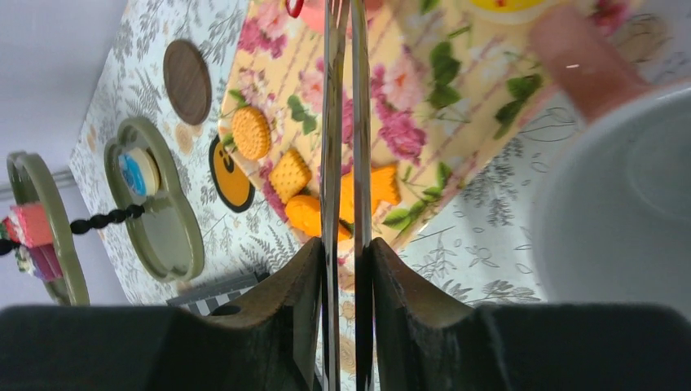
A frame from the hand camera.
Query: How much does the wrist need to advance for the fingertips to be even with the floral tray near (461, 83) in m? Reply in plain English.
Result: To be level with the floral tray near (461, 83), the gripper must still advance 0.095 m.
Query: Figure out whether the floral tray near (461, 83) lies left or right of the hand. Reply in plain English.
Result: The floral tray near (461, 83) lies to the gripper's right.
